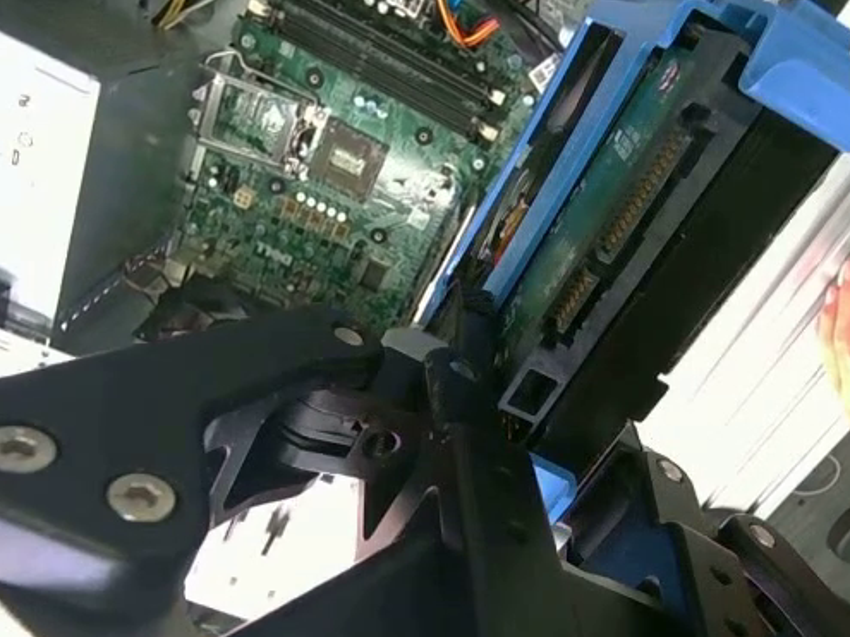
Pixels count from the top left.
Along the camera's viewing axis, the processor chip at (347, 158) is 17.4 in out.
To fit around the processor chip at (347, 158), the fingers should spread 1.6 in.
